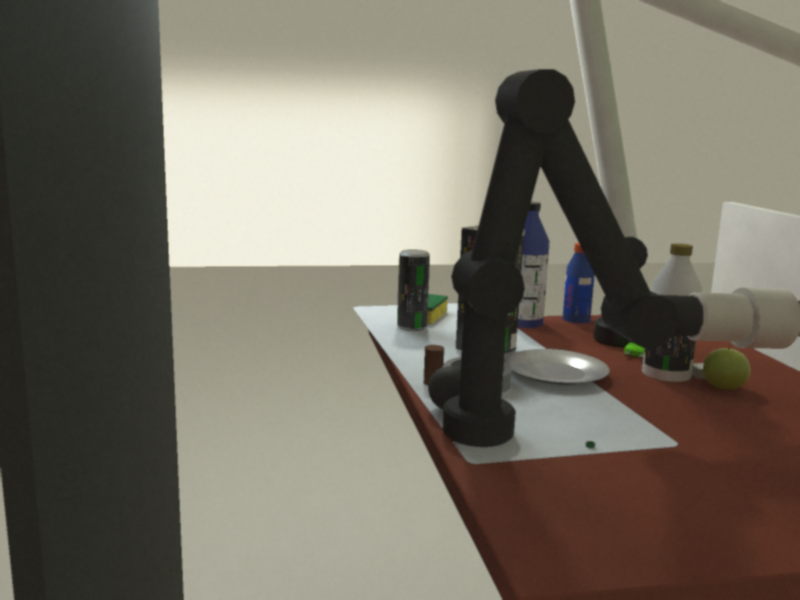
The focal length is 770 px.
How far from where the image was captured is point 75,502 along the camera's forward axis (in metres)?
0.610

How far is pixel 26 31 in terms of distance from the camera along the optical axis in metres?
0.497

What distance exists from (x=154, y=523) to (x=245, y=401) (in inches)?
78.19

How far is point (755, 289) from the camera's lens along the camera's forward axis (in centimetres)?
93.6

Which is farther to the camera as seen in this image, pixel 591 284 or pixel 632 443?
pixel 591 284

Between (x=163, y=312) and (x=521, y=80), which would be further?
(x=163, y=312)

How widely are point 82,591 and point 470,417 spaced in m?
0.426

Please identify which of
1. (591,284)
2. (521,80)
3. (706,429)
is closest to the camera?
(521,80)

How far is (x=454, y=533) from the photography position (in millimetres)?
2137

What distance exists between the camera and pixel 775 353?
52.25 inches

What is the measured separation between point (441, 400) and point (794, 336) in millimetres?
430

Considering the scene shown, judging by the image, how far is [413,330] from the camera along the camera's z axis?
1.317 metres

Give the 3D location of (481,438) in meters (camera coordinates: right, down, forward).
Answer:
(0.091, 0.155, 0.866)

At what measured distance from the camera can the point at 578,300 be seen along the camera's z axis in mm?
1391

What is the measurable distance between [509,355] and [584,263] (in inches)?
12.42

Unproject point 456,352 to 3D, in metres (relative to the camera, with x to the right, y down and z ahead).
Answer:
(0.089, 0.082, 1.210)

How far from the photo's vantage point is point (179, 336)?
3.845 m

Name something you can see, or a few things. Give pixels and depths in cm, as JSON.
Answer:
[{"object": "bottle", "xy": [578, 288], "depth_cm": 138.6}, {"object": "can", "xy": [413, 289], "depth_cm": 129.7}]
